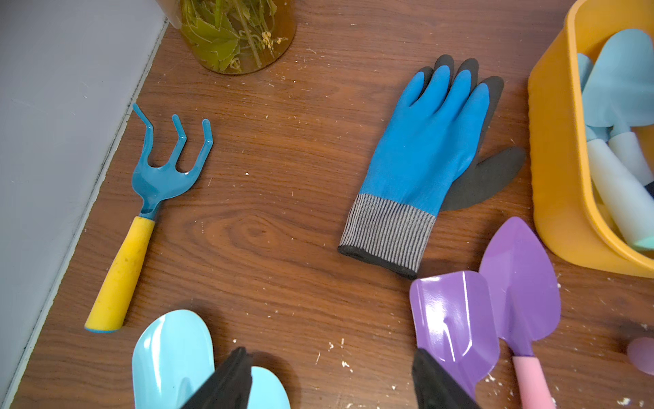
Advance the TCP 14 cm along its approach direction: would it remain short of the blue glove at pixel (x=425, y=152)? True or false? True
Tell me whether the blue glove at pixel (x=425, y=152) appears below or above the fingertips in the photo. Above
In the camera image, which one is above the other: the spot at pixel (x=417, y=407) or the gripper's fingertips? The gripper's fingertips
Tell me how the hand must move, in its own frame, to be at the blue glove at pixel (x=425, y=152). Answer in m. 0.102 m to the right, 0.039 m up, 0.178 m forward
